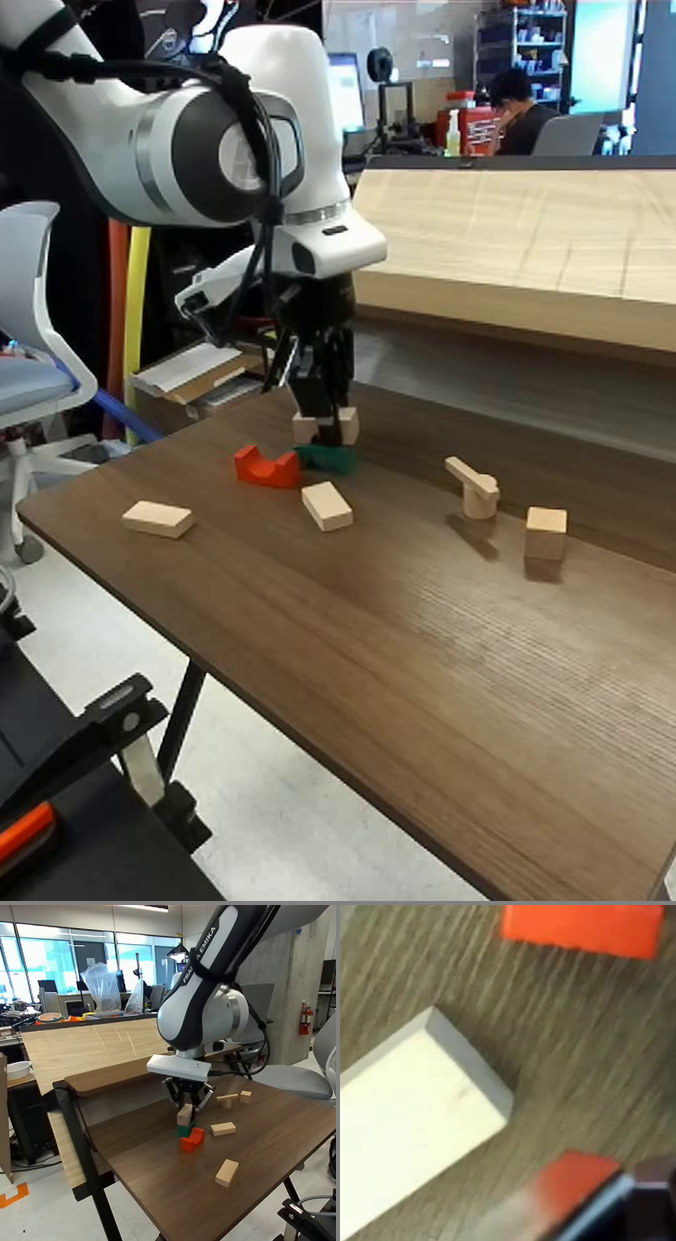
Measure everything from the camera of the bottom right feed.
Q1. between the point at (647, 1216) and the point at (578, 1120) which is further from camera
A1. the point at (578, 1120)

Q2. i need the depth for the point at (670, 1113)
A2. 205 mm

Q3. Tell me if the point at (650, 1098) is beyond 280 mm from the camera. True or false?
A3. false

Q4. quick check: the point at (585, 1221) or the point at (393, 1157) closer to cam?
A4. the point at (585, 1221)

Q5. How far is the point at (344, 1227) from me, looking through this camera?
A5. 210 mm

